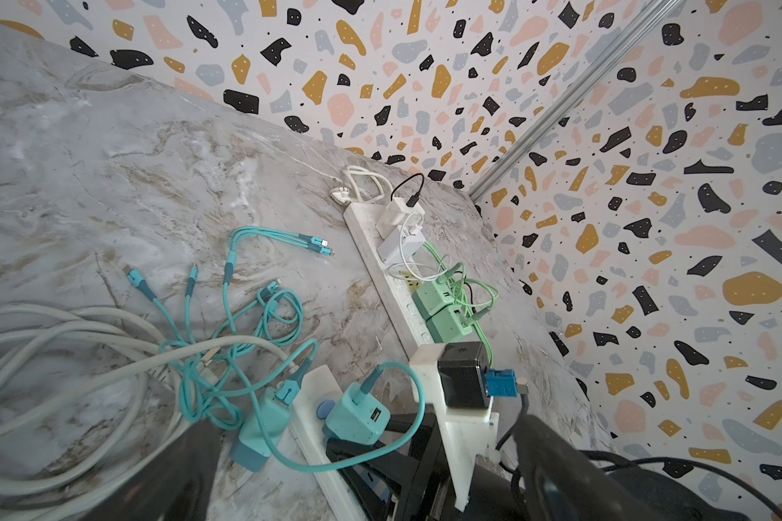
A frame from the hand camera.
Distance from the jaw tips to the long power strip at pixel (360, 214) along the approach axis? That'd be 39.1 centimetres.
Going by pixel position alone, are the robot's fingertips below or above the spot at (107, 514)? In the picture, the robot's fingertips are above the spot at (107, 514).
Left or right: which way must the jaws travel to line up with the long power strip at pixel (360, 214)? Looks like left.
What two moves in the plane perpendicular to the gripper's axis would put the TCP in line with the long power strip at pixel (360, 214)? Shift 1.2 centimetres left and 6.5 centimetres down.
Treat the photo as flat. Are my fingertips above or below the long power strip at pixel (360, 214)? The fingertips appear below the long power strip at pixel (360, 214) in the photo.
